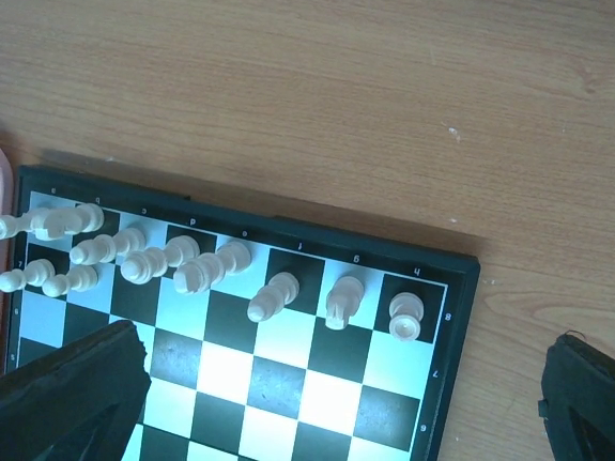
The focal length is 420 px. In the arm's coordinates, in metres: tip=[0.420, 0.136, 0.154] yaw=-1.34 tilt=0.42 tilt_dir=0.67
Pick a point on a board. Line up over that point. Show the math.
Board: at (286, 386)
Where the gripper would land: (393, 253)
Gap right in the image: about -0.059 m
Gap up in the image: about -0.079 m
Image right, in the arm's axes = (cos(yaw), sin(yaw)) = (cos(-1.34), sin(-1.34)) = (0.229, -0.973)
Image up, in the arm's axes = (-sin(yaw), cos(yaw)) = (0.973, 0.229)
Move = gap right * image right + gap up * image up = -0.059 * (0.229, -0.973) + (-0.079) * (0.973, 0.229) = (-0.090, 0.039) m
Target = tip + move = (0.420, 0.136) + (-0.090, 0.039) = (0.330, 0.175) m
Distance to move = sqrt((-0.090)^2 + 0.039^2) = 0.098 m
Already lined up (within 0.02 m)? 0.098 >= 0.02, so no
